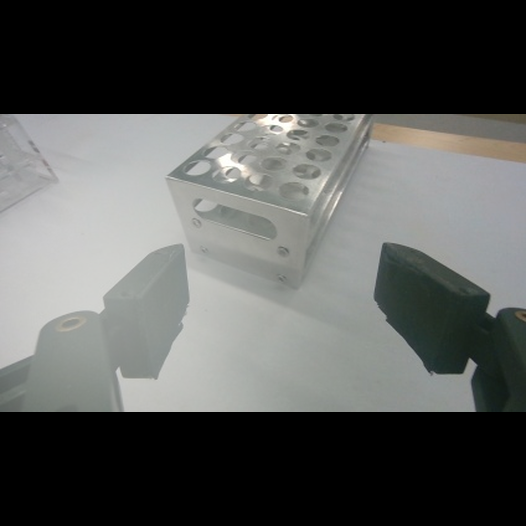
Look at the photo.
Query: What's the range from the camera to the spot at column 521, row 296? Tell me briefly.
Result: Around 19.7 cm.
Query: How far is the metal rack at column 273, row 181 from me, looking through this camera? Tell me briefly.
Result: 16.9 cm from the camera.
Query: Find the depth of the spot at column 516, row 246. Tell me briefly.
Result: It's roughly 22.8 cm from the lens.
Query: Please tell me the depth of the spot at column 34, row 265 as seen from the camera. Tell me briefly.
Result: Maybe 23.2 cm.
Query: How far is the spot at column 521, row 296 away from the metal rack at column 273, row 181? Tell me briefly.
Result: It comes to 20.0 cm.
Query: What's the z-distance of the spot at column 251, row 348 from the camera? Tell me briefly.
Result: I'd say 17.8 cm.
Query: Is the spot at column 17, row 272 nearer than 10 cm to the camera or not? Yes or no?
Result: No
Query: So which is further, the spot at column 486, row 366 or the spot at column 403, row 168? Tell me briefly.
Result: The spot at column 403, row 168, it's more distant.
